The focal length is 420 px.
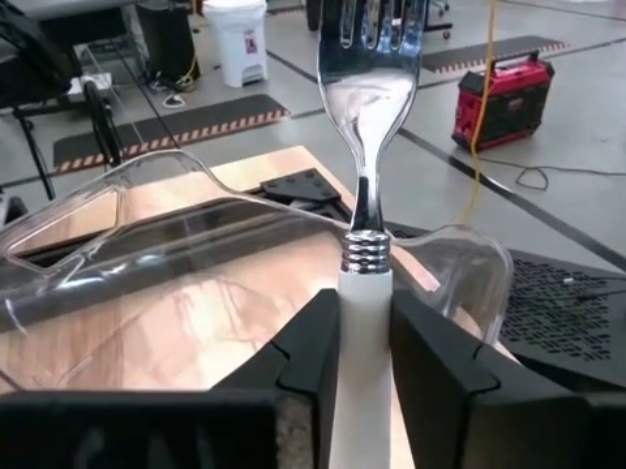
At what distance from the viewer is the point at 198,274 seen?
1.193 ft

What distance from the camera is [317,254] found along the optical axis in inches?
14.76

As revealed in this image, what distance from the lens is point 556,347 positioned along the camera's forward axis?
0.576 m

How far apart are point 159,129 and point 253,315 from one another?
103.37 inches

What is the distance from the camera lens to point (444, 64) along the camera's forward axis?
10.887ft

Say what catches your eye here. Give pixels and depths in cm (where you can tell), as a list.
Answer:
- fork (367, 91): 10.0 cm
- clear bin (150, 248)

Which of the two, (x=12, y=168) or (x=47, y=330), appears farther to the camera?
(x=12, y=168)

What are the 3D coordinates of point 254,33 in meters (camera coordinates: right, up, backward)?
(-0.415, 1.443, -3.019)

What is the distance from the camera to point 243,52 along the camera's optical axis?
306.5 centimetres

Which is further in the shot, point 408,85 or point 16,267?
point 16,267

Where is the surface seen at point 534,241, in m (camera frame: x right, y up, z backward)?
(0.911, -0.030, -1.713)

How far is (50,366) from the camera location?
0.962 ft

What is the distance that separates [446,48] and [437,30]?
476 millimetres

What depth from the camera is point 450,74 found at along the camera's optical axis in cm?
316.0

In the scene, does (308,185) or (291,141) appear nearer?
(308,185)

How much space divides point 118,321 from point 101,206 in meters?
0.181

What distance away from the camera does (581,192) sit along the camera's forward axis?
1.988 metres

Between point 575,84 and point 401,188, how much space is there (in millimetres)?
1988
